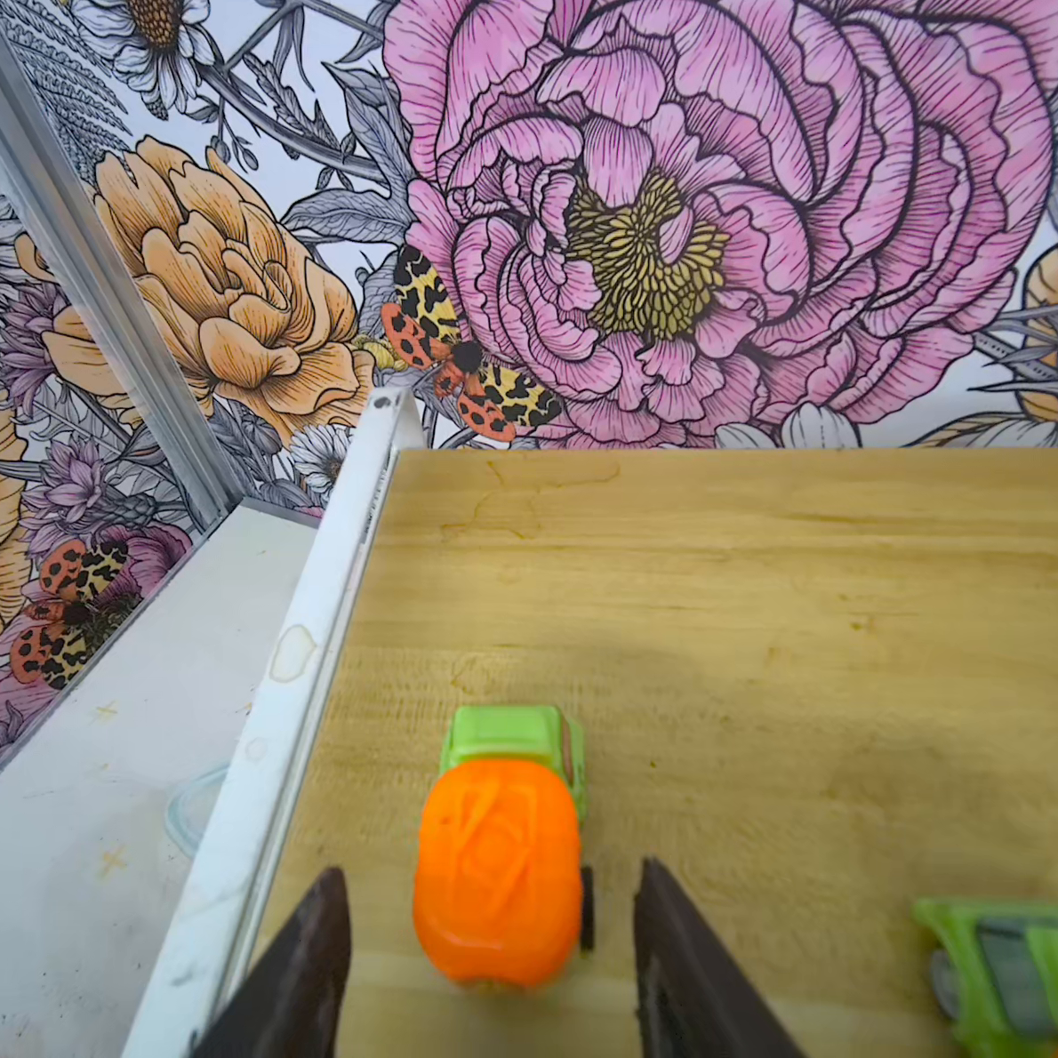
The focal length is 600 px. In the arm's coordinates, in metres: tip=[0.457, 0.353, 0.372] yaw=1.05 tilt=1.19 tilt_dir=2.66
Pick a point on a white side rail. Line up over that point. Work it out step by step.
White side rail: at (214, 926)
Where the gripper would land: (484, 896)
Gap right in the picture ~ -0.044 m
Gap up in the picture ~ -0.003 m
Picture right, in the arm's axes = (cos(yaw), sin(yaw)) = (cos(1.05), sin(1.05)) = (0.498, 0.867)
Picture up, in the arm's axes = (-sin(yaw), cos(yaw)) = (-0.867, 0.498)
Move = gap right * picture right + gap up * picture up = -0.044 * (0.498, 0.867) + (-0.003) * (-0.867, 0.498) = (-0.019, -0.040) m
Goal = tip + move = (0.457, 0.353) + (-0.019, -0.040) = (0.438, 0.313) m
Length of the move = sqrt((-0.019)**2 + (-0.040)**2) = 0.044 m
Lined up before moving (within 0.02 m)? 0.044 >= 0.02, so no
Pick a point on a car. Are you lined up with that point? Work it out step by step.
Car: at (1055, 981)
Where the gripper would land: (484, 896)
Gap right in the picture ~ 0.078 m
Gap up in the picture ~ -0.013 m
Picture right, in the arm's axes = (cos(yaw), sin(yaw)) = (cos(1.05), sin(1.05)) = (0.498, 0.867)
Picture up, in the arm's axes = (-sin(yaw), cos(yaw)) = (-0.867, 0.498)
Move = gap right * picture right + gap up * picture up = 0.078 * (0.498, 0.867) + (-0.013) * (-0.867, 0.498) = (0.050, 0.061) m
Goal = tip + move = (0.457, 0.353) + (0.050, 0.061) = (0.507, 0.414) m
Length of the move = sqrt(0.050**2 + 0.061**2) = 0.079 m
Lined up (within 0.02 m)? 0.079 >= 0.02, so no
